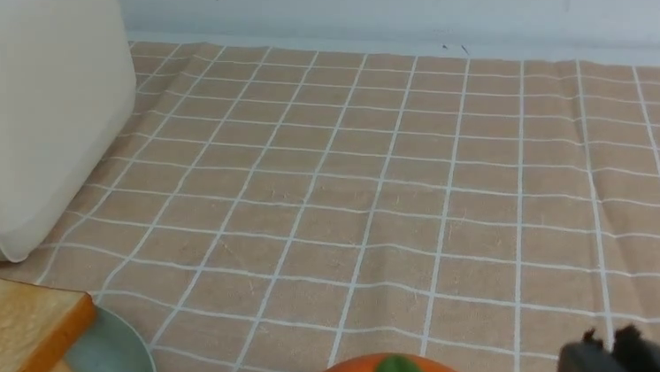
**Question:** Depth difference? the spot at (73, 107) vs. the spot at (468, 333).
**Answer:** roughly 83mm

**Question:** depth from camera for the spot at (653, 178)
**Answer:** roughly 564mm

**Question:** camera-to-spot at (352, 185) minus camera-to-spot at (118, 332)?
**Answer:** roughly 151mm

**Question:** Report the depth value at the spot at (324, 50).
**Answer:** roughly 782mm

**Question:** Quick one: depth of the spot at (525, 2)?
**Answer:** roughly 762mm

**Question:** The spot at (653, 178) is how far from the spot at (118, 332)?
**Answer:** roughly 373mm

